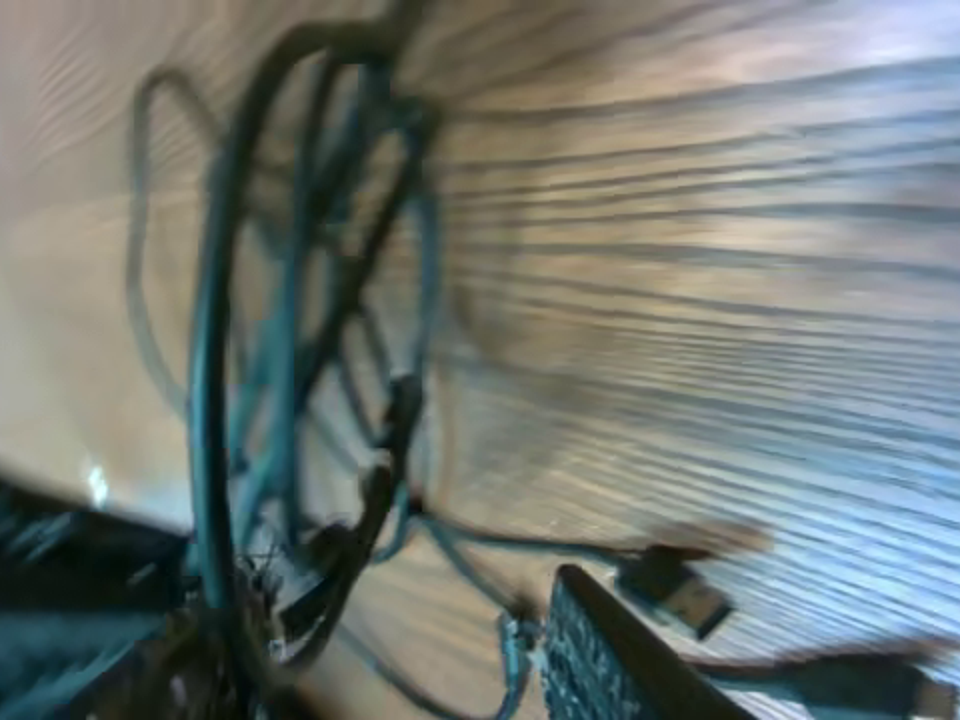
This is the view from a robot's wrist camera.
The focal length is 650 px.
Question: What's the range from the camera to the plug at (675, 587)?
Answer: Roughly 15.4 cm from the viewpoint.

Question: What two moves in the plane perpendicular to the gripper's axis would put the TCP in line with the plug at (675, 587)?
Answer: You'd move 6.2 cm to the right and 4.3 cm down.

